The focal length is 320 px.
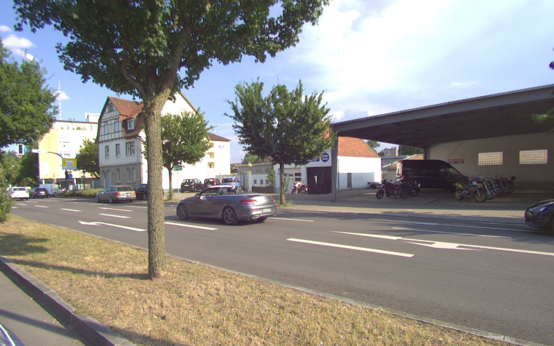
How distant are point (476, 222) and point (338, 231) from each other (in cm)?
538

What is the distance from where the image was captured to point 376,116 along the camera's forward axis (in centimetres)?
1873

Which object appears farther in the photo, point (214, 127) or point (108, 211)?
point (214, 127)

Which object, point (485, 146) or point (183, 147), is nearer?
point (183, 147)

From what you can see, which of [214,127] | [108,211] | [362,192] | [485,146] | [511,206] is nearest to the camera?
[511,206]

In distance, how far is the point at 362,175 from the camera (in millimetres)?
36232

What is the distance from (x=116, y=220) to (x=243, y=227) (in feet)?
20.5

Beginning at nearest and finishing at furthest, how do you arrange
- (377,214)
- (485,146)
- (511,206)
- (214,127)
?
(377,214) < (511,206) < (214,127) < (485,146)

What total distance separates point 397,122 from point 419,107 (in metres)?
1.49

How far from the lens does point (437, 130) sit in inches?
955

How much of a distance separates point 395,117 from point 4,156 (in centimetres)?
1789

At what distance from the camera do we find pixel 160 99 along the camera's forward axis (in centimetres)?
410

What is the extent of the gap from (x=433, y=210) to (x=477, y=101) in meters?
5.63

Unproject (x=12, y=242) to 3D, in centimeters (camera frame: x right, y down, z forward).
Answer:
(-625, 160, 748)

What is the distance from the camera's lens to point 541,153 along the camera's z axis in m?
29.5

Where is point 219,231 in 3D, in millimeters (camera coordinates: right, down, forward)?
(-1790, 1776, 10037)

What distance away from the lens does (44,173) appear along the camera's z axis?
6405 cm

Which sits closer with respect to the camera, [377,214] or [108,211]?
[377,214]

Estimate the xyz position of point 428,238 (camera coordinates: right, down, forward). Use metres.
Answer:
(3.84, 1.62, 8.32)

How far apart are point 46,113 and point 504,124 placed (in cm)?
2563

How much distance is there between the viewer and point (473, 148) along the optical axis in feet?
109

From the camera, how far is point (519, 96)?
1485 centimetres

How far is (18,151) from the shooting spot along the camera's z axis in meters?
41.3
